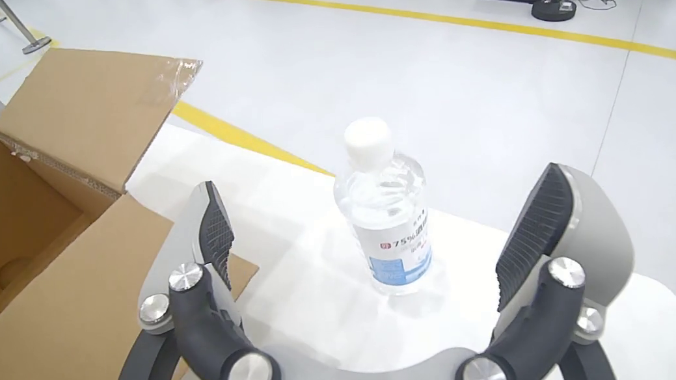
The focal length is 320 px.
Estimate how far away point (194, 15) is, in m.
2.840
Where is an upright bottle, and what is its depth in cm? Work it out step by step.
Pixel: (386, 217)
Opposite edges: (347, 220), (424, 182)
Span in pixels = sqrt((424 - 347)^2 + (220 - 182)^2) = 86 px
True span ≈ 5.9 cm
Depth = focal length * true span / span in pixels = 320 * 5.9 / 86 = 22.0 cm
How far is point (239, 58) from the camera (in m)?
2.121
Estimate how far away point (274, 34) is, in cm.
233.5
